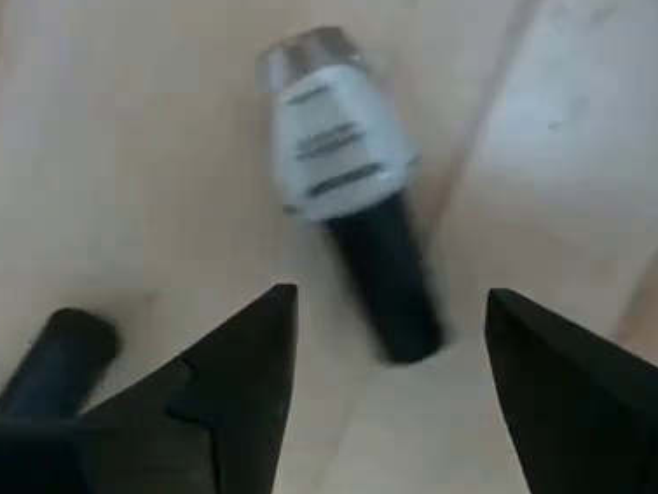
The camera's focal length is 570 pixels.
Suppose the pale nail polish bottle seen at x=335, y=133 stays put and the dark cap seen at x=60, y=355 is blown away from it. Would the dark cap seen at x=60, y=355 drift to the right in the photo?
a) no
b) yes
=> a
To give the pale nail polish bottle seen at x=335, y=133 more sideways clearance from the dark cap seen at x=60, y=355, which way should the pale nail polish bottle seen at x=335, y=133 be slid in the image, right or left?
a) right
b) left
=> a
